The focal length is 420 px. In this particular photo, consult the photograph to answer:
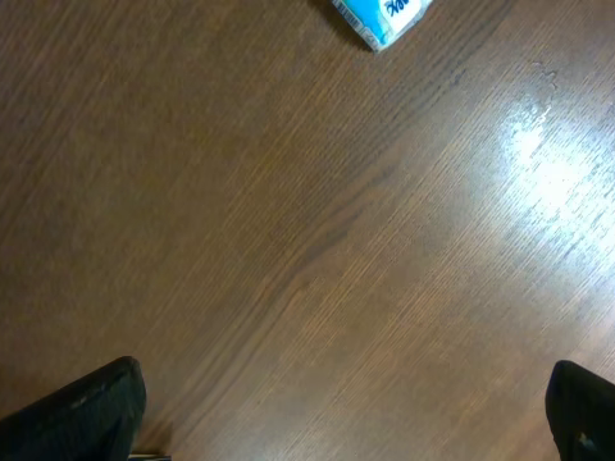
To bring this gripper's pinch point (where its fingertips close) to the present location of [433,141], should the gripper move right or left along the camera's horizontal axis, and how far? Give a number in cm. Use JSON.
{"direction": "right", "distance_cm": 7.6}

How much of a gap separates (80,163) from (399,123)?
19.8 centimetres

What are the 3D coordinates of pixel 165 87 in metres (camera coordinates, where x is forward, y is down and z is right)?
(0.253, -0.085, -0.083)

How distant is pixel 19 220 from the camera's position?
0.268 m

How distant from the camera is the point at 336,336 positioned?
0.995 ft

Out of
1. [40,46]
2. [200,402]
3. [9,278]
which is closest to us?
[40,46]

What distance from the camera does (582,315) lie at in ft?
1.036

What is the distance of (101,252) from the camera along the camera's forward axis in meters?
0.276

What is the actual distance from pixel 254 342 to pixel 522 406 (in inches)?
9.10

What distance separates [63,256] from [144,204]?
61 mm

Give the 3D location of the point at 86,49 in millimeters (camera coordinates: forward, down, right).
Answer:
(246, -103, -125)

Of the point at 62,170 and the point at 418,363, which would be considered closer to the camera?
the point at 62,170

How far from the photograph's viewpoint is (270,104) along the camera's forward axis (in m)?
0.259

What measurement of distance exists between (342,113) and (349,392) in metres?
0.206

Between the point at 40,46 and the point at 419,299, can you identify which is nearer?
the point at 40,46

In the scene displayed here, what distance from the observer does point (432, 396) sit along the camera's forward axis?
0.323 metres

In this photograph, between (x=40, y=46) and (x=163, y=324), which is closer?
(x=40, y=46)

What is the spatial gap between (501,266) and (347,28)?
19.8cm

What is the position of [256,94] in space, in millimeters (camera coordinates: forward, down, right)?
(257, -83, -30)

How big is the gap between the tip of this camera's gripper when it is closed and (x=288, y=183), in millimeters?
190

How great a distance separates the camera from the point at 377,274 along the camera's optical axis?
293mm

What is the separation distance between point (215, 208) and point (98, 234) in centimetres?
7.5

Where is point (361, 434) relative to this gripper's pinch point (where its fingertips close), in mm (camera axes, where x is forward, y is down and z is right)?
(233, 128, 36)

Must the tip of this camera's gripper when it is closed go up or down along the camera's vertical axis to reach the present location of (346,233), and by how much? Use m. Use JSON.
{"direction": "up", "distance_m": 0.032}

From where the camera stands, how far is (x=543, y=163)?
28.0 cm

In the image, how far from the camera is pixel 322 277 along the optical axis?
0.291 m

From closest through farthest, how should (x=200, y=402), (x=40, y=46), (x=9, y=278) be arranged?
(x=40, y=46), (x=9, y=278), (x=200, y=402)
